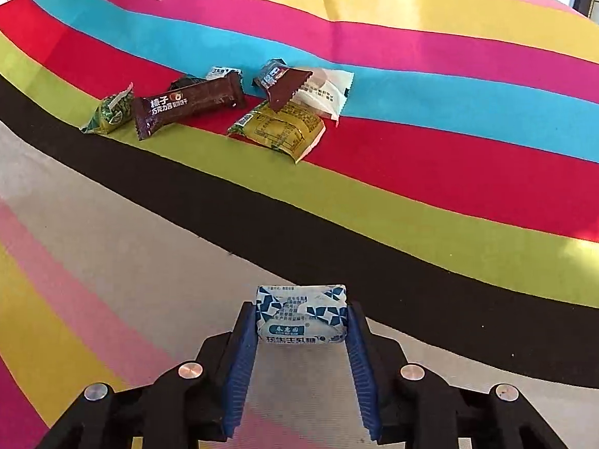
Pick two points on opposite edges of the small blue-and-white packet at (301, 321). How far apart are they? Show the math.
True span ≈ 2.3 cm
Opposite edges: (301, 286), (301, 344)
Span in pixels = 344 - 286 = 58 px
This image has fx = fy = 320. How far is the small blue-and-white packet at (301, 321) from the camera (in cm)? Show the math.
Distance from the camera = focal length * true span / span in pixels = 320 * 2.3 / 58 = 12.7 cm
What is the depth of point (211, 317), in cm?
13.4
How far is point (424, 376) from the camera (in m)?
0.074
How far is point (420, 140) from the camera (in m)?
0.213
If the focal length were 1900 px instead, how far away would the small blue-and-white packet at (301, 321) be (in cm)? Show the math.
Distance from the camera = focal length * true span / span in pixels = 1900 * 2.3 / 58 = 75.3 cm
